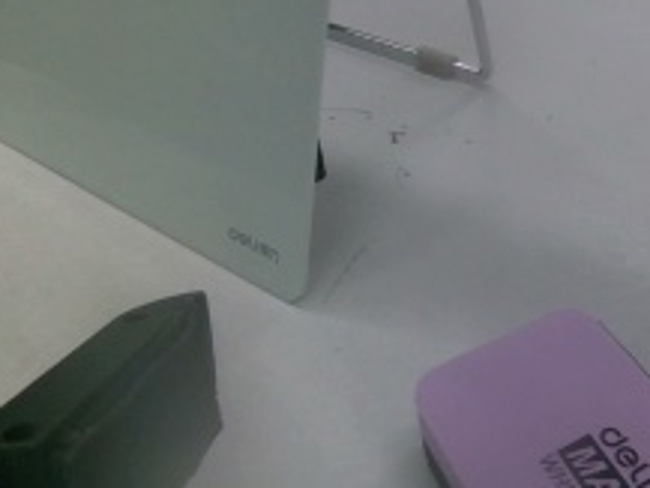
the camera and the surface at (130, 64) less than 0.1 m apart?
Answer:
no
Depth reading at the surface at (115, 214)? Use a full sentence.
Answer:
The surface at (115, 214) lies at roughly 0.256 m from the camera.
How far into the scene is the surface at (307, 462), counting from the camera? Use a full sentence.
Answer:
Looking through the camera, the surface at (307, 462) is about 0.168 m away.
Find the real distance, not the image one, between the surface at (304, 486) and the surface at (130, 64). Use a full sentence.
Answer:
The real-world distance between the surface at (304, 486) and the surface at (130, 64) is approximately 0.145 m.
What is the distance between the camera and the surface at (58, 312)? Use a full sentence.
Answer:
The distance between the lens and the surface at (58, 312) is 0.224 m.
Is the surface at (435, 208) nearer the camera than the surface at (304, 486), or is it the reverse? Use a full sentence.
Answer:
Looking at the surface at (435, 208) and the surface at (304, 486), the camera sits closer to the surface at (304, 486).
